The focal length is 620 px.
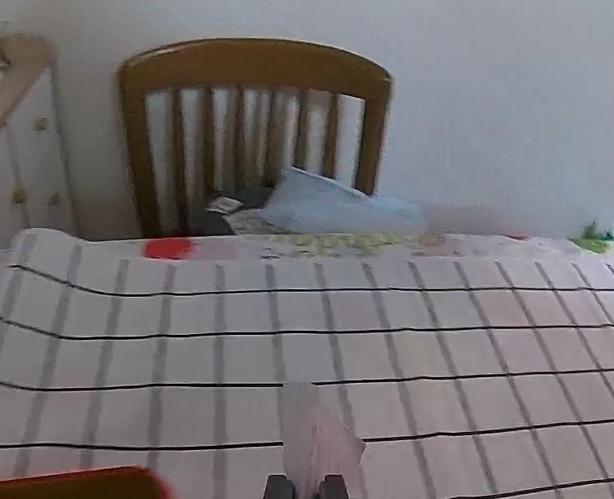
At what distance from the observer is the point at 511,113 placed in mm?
1228

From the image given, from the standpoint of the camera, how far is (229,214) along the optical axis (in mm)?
1005

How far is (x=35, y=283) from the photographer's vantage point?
1.376 ft

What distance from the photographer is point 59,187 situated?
3.434 feet

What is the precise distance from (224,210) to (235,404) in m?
0.68

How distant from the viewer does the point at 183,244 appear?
515 millimetres

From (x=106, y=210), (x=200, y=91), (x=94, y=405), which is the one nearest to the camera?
(x=94, y=405)

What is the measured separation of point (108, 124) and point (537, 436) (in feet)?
3.18

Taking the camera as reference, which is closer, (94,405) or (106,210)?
(94,405)

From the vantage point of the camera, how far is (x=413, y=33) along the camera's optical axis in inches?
43.63

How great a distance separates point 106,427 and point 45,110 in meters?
0.77

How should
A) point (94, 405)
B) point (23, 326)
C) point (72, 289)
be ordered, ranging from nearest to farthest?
point (94, 405) → point (23, 326) → point (72, 289)

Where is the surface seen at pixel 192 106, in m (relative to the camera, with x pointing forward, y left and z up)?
(1.079, 0.201, 0.258)

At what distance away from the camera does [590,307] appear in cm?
47.4

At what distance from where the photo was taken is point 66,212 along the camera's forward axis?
1.09 metres

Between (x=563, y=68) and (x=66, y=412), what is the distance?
1179 millimetres

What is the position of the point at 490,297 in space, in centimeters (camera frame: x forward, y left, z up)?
(47.4, -14.5, -3.6)

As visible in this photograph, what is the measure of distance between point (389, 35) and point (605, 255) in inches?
27.72

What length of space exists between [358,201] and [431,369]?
2.095ft

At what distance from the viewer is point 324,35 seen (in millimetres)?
1088

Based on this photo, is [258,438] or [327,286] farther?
[327,286]

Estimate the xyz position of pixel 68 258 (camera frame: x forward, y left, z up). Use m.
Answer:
(0.451, 0.181, -0.003)

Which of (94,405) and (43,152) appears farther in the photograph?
(43,152)
